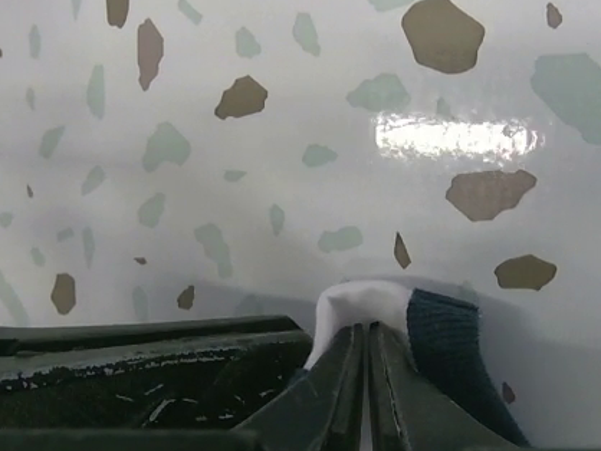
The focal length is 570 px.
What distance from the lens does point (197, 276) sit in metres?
0.186

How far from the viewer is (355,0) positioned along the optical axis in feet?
0.471

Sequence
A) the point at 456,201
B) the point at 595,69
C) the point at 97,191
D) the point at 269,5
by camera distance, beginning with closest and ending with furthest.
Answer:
the point at 595,69 → the point at 456,201 → the point at 269,5 → the point at 97,191

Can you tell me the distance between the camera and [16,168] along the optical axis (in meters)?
0.237

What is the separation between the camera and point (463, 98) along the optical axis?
0.426 feet

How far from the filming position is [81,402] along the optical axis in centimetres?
11.2

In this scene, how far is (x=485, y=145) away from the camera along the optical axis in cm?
12.8

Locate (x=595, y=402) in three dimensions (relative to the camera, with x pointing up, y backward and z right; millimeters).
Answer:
(-40, -118, 67)

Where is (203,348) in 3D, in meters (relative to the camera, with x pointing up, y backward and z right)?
(-0.026, -0.123, -0.021)

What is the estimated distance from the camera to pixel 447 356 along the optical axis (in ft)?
0.407

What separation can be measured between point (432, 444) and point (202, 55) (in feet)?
0.452

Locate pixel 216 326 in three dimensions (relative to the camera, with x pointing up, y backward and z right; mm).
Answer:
(-26, -146, -21)

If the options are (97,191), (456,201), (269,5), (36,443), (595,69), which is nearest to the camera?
(36,443)

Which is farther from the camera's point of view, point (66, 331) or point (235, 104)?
point (235, 104)

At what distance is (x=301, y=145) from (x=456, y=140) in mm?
45

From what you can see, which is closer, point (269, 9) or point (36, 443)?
point (36, 443)

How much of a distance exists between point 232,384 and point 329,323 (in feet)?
0.116

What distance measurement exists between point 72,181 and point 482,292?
0.155m

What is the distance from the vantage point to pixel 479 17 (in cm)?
12.6

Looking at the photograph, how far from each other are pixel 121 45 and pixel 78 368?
0.119 metres

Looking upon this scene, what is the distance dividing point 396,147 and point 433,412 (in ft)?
0.245

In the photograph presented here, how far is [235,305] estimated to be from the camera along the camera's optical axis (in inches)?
7.02

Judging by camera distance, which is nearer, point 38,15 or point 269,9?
point 269,9
